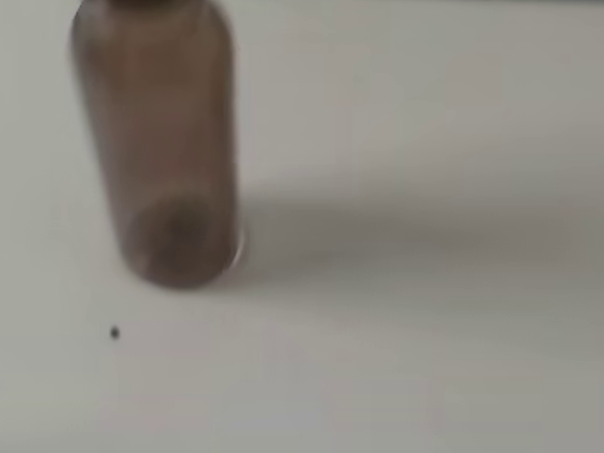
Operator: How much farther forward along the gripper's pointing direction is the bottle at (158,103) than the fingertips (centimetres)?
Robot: 27.0 cm.
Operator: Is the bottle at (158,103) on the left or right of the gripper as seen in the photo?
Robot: Left.
